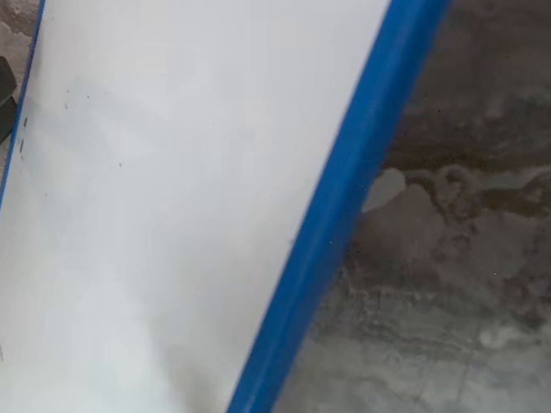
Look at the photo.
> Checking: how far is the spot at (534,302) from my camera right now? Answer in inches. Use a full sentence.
The distance from the camera to the spot at (534,302) is 5 inches.
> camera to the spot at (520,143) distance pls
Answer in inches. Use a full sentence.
Judging by eye, the spot at (520,143) is 5 inches from the camera.
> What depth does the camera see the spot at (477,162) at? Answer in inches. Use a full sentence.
The spot at (477,162) is at a depth of 5 inches.
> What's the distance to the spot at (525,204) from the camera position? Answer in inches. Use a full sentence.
Seen from the camera, the spot at (525,204) lies at a depth of 5 inches.
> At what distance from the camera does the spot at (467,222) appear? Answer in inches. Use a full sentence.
From the viewpoint of this photo, the spot at (467,222) is 6 inches away.
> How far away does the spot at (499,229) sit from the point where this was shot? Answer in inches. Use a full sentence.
Seen from the camera, the spot at (499,229) lies at a depth of 5 inches.
